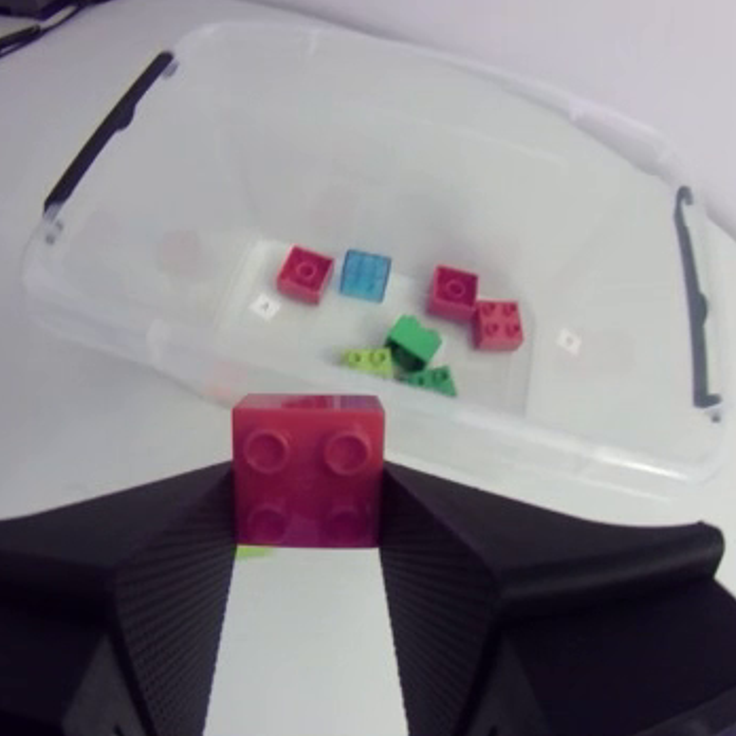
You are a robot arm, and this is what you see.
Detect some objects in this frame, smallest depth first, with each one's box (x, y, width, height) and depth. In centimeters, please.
lime green toy brick: [385, 315, 57, 57], 29.9 cm
lime green toy brick: [402, 366, 55, 32], 30.4 cm
lime green toy brick: [343, 349, 50, 30], 30.6 cm
clear plastic container: [25, 23, 700, 455], 32.2 cm
blue toy brick: [338, 250, 53, 52], 32.6 cm

